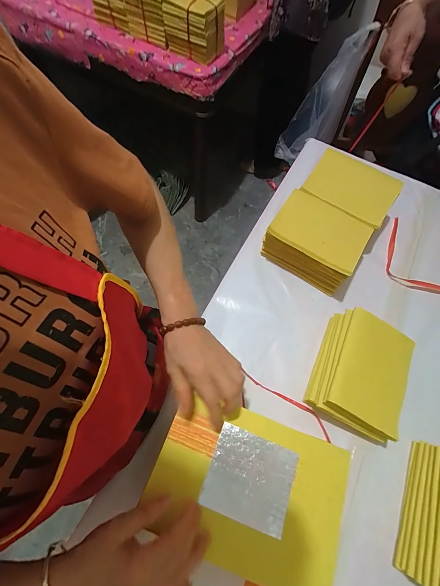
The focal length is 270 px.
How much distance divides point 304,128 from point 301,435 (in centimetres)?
136.2

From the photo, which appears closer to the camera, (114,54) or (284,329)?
(284,329)

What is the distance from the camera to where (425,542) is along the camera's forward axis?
34.2 centimetres

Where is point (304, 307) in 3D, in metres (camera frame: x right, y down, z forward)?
(0.159, 0.027, 0.518)

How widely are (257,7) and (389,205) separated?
1.263 metres

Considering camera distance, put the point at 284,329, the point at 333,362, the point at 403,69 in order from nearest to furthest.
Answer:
the point at 333,362, the point at 284,329, the point at 403,69

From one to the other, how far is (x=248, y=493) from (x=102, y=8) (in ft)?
5.061

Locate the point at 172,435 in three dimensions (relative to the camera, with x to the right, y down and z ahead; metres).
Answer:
(-0.060, 0.181, 0.347)

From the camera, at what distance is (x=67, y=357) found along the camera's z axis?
0.621 feet

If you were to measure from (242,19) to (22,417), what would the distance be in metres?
1.552

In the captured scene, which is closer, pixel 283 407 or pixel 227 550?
pixel 227 550

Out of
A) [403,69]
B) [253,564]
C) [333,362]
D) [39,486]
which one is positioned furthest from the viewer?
[403,69]

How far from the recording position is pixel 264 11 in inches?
45.56

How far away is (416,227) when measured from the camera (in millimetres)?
633

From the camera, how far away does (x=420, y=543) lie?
0.345m

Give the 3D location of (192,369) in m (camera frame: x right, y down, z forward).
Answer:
(-0.031, 0.089, 0.319)

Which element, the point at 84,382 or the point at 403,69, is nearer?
the point at 84,382

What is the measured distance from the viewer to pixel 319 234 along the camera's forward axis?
18.75 inches

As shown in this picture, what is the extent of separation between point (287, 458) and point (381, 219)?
434 millimetres

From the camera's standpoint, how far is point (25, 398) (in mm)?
169

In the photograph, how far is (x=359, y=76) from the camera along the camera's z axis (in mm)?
1147

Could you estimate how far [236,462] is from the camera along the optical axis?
0.341 meters

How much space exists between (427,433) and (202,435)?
0.415 metres
